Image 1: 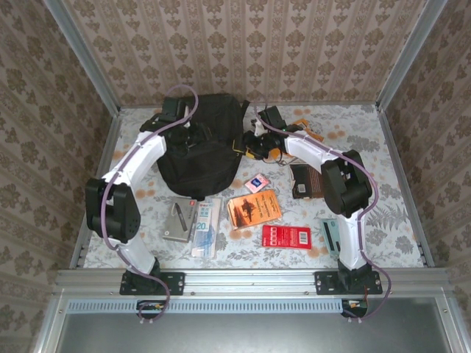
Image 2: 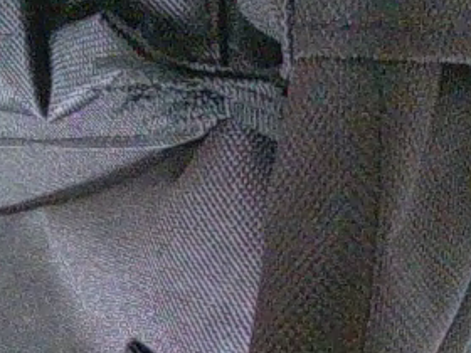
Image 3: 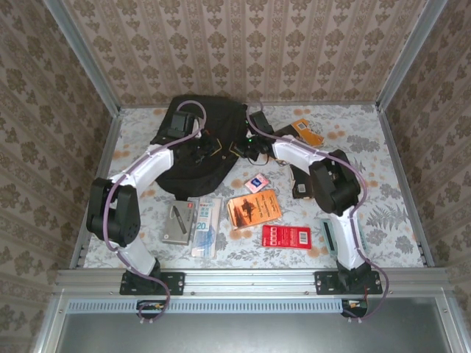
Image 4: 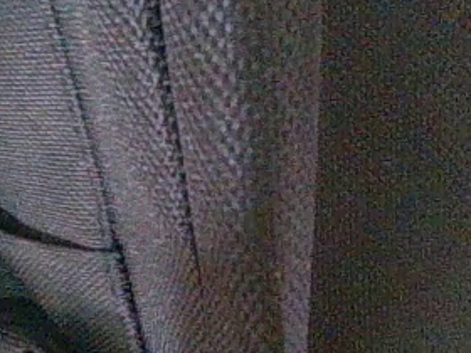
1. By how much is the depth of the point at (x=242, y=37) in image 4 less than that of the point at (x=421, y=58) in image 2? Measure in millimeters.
23
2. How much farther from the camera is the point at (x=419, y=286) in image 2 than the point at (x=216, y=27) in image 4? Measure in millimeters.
34
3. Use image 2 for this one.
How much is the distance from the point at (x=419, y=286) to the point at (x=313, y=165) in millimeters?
28
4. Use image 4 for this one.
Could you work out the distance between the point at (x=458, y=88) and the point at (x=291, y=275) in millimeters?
50
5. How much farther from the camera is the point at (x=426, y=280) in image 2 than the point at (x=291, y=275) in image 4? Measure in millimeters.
29
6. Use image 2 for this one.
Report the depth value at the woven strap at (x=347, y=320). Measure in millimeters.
84
